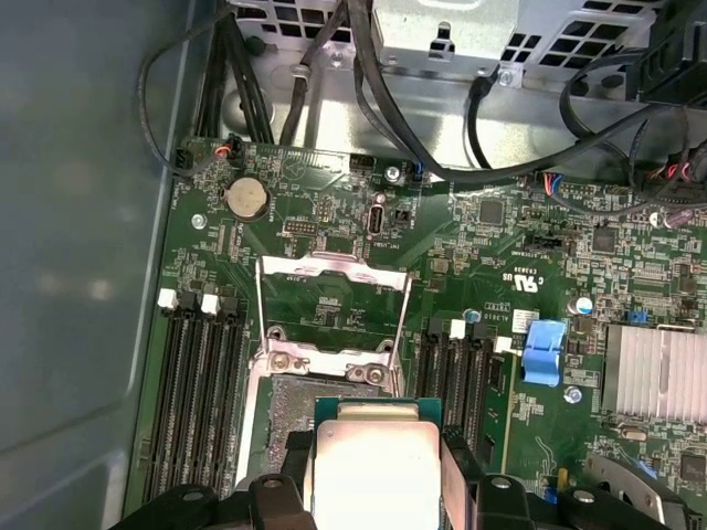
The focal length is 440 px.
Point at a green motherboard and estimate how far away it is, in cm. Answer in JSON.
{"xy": [494, 258], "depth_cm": 21.9}
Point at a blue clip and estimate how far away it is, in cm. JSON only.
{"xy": [544, 345], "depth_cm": 21.2}
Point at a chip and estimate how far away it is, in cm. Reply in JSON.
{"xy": [492, 209], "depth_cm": 22.1}
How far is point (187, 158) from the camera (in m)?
0.215
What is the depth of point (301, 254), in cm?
22.0
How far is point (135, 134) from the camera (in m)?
0.187
